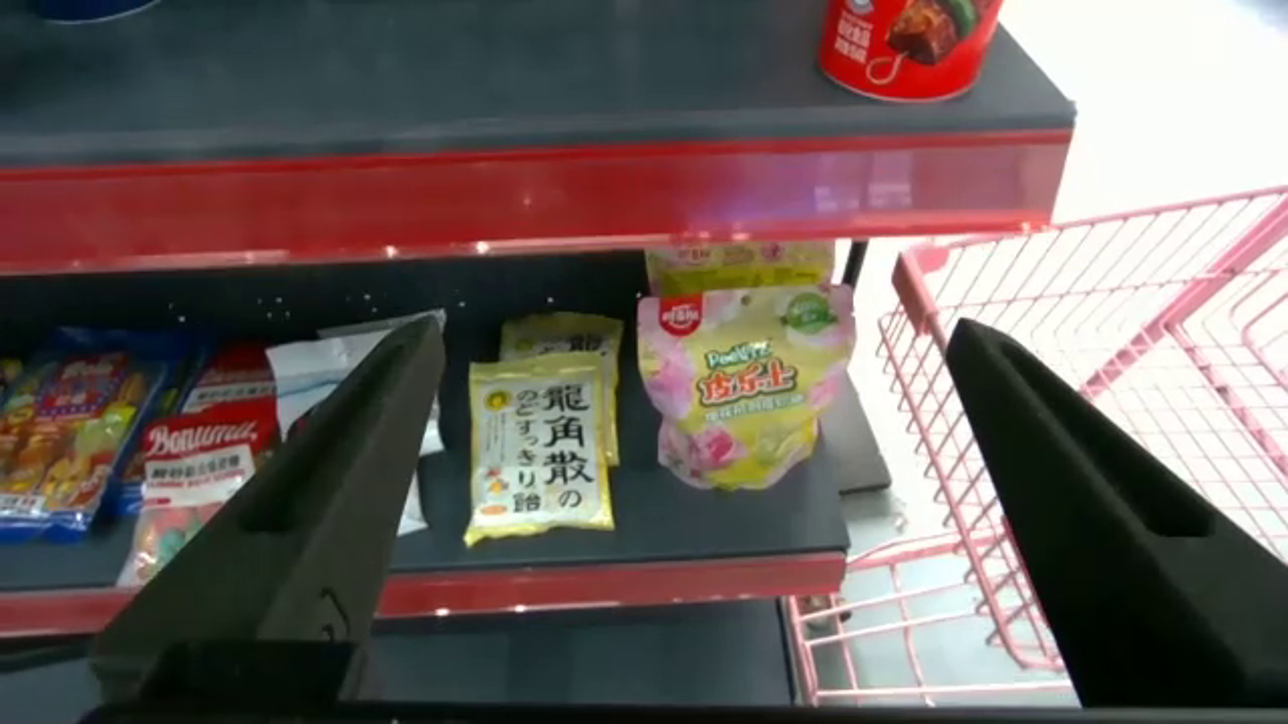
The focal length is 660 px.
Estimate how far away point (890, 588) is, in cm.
103.3
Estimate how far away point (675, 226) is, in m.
0.26
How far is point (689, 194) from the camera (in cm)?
25.8
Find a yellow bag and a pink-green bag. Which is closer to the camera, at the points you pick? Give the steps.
Yellow bag: at (544, 453), depth ≈ 61.1 cm
Pink-green bag: at (749, 383), depth ≈ 53.0 cm
Comparison: 53.0 < 61.1
Answer: pink-green bag
